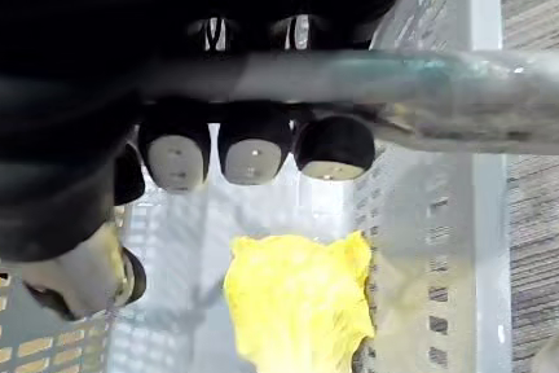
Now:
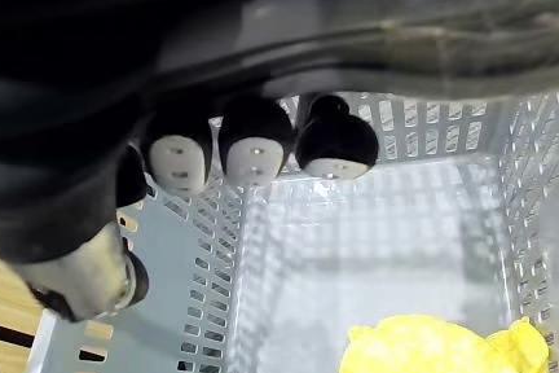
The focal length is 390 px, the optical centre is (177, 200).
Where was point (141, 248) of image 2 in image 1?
hidden
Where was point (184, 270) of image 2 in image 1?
hidden
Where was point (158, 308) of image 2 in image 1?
hidden
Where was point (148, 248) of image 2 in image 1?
hidden
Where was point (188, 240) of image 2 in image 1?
hidden
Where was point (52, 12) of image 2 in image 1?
on the gripper
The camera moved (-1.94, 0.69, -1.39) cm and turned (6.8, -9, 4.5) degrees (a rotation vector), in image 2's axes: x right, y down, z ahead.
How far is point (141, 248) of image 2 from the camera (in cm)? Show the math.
In image 1: hidden, so can't triangulate
Depth ≈ 25.7 cm
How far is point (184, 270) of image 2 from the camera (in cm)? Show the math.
In image 1: hidden, so can't triangulate
Depth ≈ 29.3 cm
